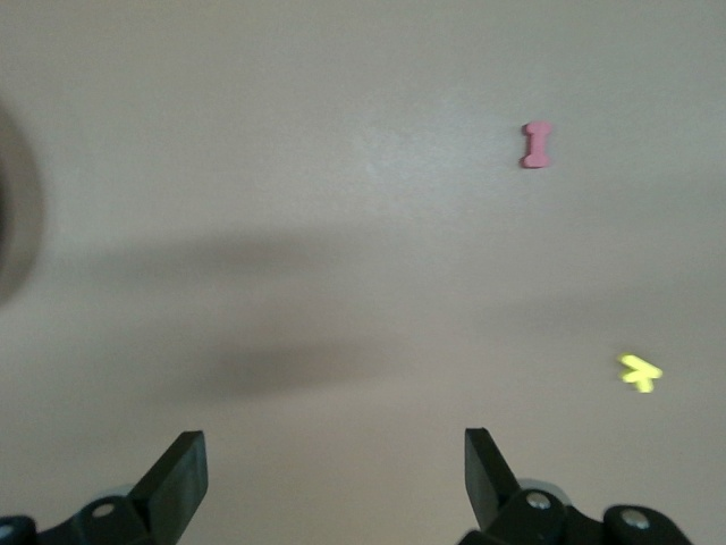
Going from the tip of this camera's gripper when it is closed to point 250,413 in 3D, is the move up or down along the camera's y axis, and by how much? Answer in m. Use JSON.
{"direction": "down", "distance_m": 0.046}

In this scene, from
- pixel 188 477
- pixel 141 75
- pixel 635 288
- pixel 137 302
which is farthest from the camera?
pixel 635 288

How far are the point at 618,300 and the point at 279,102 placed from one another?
29.2 cm

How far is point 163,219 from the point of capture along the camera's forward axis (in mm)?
306

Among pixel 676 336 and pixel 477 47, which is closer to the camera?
pixel 477 47

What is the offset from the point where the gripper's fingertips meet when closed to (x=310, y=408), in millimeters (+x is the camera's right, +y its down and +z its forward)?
(-31, 42, 171)

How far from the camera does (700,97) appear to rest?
31.8 centimetres

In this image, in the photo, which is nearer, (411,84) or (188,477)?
(188,477)

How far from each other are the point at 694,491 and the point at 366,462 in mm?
280

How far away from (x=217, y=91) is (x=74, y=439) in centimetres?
27.6

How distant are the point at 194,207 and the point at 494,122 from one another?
0.720ft

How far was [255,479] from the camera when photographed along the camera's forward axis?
0.340 meters

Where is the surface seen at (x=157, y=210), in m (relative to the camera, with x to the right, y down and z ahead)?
(-0.145, -0.044, 0.305)

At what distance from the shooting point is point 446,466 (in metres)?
0.349

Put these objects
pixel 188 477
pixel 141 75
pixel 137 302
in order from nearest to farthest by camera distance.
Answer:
1. pixel 188 477
2. pixel 141 75
3. pixel 137 302

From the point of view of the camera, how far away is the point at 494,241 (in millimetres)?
324

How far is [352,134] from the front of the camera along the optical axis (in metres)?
0.306

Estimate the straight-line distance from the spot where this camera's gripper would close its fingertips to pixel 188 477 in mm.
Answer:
53

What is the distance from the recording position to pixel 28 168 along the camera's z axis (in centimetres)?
29.4

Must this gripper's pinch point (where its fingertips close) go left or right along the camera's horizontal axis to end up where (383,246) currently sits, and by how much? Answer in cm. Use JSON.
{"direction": "right", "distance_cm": 2.4}

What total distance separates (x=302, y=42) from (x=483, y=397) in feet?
0.954

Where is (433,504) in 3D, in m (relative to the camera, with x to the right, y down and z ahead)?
(0.055, 0.187, 0.354)

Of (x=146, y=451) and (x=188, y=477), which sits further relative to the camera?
(x=146, y=451)

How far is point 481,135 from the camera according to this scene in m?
0.312

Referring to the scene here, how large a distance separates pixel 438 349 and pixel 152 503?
0.248 meters

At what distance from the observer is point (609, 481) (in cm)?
36.1

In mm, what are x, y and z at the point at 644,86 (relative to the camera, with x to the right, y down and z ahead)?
(202, -136, 314)
